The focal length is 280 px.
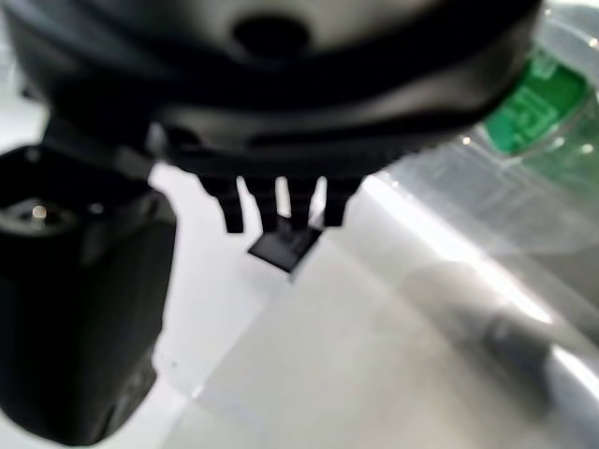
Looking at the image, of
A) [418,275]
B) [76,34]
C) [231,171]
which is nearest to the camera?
[76,34]

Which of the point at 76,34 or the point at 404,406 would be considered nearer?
the point at 76,34

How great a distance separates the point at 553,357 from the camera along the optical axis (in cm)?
11.4

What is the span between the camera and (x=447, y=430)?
4.80 inches

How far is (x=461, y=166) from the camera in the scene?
179 mm

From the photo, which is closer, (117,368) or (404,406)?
(117,368)

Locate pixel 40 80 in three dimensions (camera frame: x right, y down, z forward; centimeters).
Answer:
(-4.8, -2.9, 5.2)

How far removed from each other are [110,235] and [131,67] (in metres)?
0.03

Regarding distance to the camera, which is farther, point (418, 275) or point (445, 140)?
point (418, 275)

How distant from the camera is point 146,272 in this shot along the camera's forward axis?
0.07m

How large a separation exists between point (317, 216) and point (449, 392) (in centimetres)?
10.1

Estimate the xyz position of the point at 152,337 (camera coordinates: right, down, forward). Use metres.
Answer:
(-0.043, 0.030, 0.083)

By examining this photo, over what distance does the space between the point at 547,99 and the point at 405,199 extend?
89 mm

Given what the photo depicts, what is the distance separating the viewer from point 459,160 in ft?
0.60

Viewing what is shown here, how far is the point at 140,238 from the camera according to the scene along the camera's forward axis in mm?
66

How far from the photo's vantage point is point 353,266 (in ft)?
0.65

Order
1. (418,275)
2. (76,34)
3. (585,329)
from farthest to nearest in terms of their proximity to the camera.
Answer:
(418,275)
(585,329)
(76,34)

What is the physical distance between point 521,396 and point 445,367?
0.03 m

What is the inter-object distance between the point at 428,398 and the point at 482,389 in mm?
23

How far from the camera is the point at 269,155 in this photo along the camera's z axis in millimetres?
65

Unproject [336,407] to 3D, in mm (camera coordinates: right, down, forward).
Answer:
(21, 97, 158)

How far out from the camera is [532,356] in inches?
4.65

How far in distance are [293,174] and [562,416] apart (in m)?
0.14
